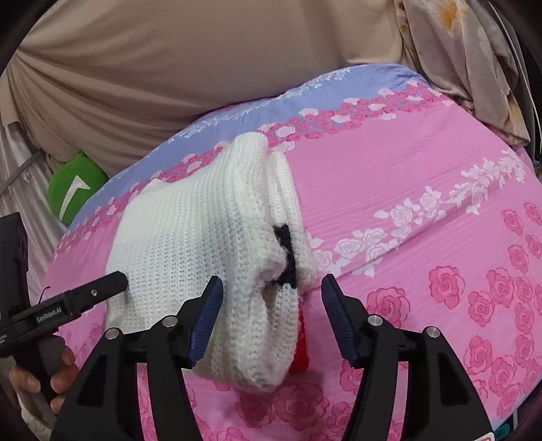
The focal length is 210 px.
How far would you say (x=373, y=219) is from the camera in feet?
0.606

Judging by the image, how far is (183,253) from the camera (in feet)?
0.505

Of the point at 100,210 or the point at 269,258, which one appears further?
the point at 100,210

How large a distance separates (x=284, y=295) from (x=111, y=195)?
63.0 centimetres

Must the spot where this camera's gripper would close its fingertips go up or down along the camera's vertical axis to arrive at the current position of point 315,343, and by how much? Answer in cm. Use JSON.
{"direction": "down", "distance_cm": 4.9}

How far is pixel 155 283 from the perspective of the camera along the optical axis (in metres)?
0.146

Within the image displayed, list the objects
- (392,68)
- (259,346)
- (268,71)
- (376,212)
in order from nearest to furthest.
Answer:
(259,346) < (376,212) < (392,68) < (268,71)

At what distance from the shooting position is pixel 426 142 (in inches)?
8.74

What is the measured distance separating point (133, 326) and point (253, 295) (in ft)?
0.406

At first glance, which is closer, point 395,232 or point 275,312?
point 275,312

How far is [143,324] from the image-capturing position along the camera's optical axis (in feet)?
0.444

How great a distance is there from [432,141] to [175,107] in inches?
26.19

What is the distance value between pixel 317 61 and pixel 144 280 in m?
0.635

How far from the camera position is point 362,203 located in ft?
0.658

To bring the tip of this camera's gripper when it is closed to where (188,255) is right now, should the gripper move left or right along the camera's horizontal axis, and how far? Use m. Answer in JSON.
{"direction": "left", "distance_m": 0.065}

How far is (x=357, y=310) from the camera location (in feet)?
0.266

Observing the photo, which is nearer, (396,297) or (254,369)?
(254,369)

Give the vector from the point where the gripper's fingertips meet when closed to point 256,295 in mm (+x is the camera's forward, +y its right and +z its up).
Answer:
(-16, -10, -2)

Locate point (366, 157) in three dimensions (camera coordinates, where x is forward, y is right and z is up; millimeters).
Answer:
(242, 122, 91)

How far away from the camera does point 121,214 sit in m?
0.398

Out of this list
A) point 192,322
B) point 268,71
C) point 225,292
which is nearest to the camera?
point 192,322

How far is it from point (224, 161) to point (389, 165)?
0.627ft

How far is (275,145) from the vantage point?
330mm

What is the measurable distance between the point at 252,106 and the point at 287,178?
1.395 feet

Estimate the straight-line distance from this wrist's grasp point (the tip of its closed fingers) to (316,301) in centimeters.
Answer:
5.0

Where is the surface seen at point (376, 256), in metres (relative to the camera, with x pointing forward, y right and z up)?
(0.156, 0.085, -0.024)

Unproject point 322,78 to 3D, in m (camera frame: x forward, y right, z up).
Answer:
(0.425, 0.129, 0.381)
